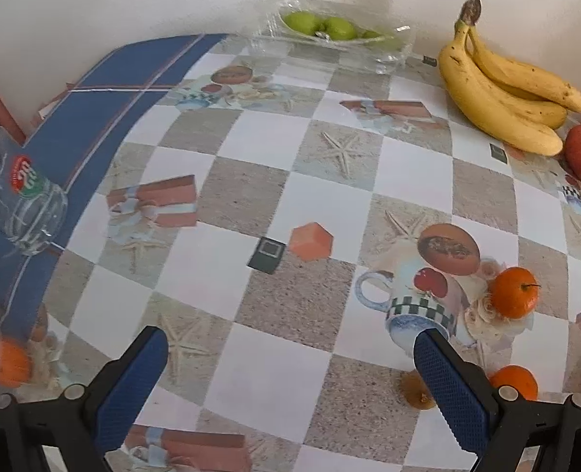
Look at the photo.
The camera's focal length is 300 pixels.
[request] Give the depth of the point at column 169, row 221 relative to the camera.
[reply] 0.222 m
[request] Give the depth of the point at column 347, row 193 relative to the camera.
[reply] 0.222 m
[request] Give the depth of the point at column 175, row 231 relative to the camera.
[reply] 0.218 m
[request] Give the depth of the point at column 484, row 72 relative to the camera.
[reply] 0.242 m
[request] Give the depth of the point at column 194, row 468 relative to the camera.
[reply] 0.139 m
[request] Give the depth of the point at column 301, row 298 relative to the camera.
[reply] 0.190 m
